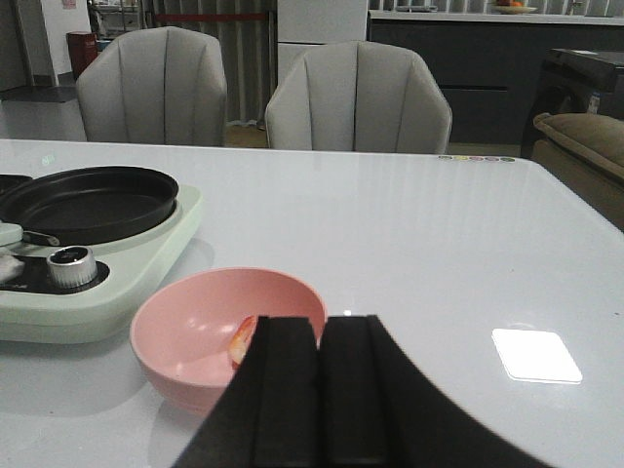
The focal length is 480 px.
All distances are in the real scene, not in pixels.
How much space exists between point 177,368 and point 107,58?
4.608 feet

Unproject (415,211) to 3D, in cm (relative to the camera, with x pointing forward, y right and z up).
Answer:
(66.3, 14.8, 1.6)

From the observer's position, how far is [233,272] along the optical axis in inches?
15.55

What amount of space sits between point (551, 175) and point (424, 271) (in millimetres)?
429

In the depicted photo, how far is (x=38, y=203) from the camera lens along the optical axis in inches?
19.73

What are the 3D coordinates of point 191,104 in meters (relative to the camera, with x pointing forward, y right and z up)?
(1.535, -0.374, 0.375)

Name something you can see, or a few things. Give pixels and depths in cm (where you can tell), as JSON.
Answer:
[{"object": "bowl", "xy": [210, 335], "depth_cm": 38.1}, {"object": "shrimp", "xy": [242, 339]}]

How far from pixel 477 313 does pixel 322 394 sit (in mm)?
394

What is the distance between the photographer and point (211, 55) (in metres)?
1.475

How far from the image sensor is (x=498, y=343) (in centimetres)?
41.1

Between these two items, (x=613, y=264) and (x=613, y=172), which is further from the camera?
(x=613, y=172)

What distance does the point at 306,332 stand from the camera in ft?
0.352

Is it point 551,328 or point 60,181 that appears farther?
point 60,181

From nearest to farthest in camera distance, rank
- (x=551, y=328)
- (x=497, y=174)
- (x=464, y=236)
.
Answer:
(x=551, y=328), (x=464, y=236), (x=497, y=174)

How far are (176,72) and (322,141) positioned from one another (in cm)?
57.3

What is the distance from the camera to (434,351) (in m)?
0.399

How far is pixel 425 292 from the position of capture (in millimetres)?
479

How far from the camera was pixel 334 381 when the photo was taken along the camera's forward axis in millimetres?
92
